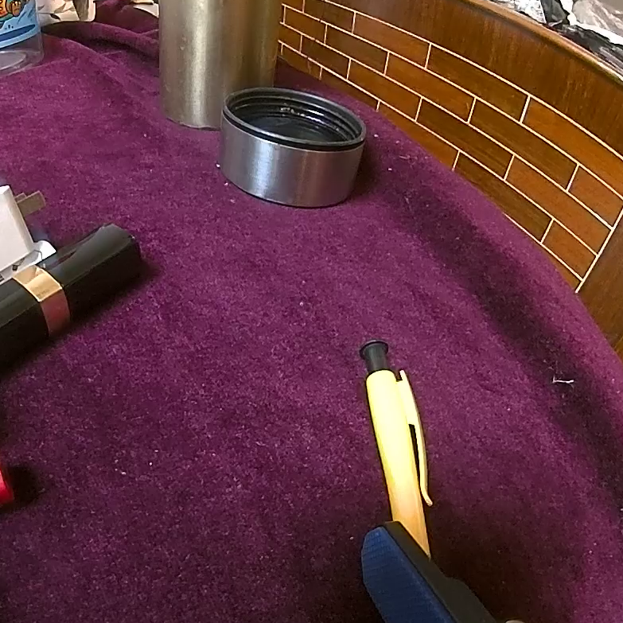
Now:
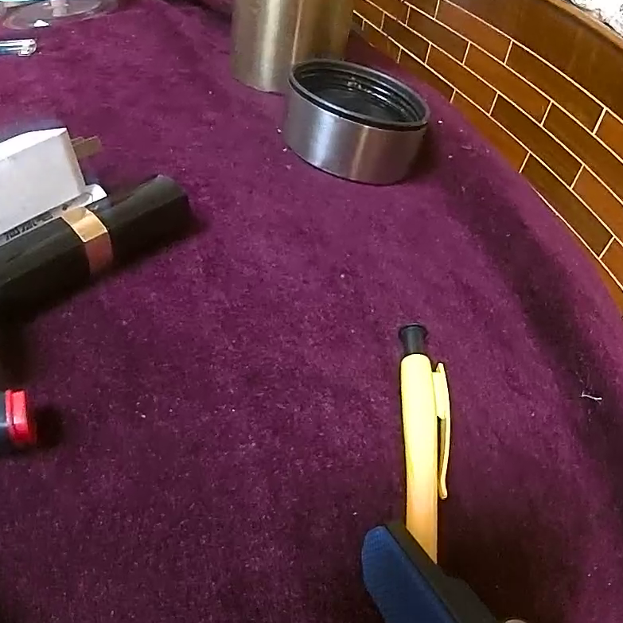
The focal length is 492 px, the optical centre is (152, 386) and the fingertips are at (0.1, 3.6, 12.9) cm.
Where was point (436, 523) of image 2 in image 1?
[426, 531]
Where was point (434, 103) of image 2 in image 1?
[367, 117]
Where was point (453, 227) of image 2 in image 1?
[402, 238]
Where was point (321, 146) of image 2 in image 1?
[262, 176]
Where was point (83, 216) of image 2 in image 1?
[35, 275]
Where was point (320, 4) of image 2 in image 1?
[246, 33]
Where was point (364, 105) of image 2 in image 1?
[299, 129]
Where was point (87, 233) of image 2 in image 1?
[42, 292]
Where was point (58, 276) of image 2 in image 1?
[16, 339]
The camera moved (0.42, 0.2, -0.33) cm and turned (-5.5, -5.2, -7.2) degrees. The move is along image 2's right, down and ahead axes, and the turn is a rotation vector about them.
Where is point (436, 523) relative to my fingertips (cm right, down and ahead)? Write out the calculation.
Same point in image 1: (426, 531)
Lens distortion: too large to triangulate
Depth ≈ 10.8 cm
Right of the camera ≈ 7.3 cm
Down from the camera ≈ 3.6 cm
From the fingertips = (right, down, depth) - fingertips = (7.3, 3.6, 10.8) - (0.1, 3.6, 12.9) = (7.2, 0.0, -2.1) cm
If I closed now, would that point be between the fingertips? no
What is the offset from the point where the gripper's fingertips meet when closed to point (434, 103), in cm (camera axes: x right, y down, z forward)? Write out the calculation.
Same point in image 1: (367, 117)
Lens distortion: too large to triangulate
Depth ≈ 18.9 cm
Right of the camera ≈ 14.3 cm
Down from the camera ≈ -14.4 cm
From the fingertips = (right, down, depth) - fingertips = (14.3, -14.4, 18.9) - (0.1, 3.6, 12.9) = (14.2, -18.0, 6.0) cm
If I closed now, would that point be between the fingertips? no
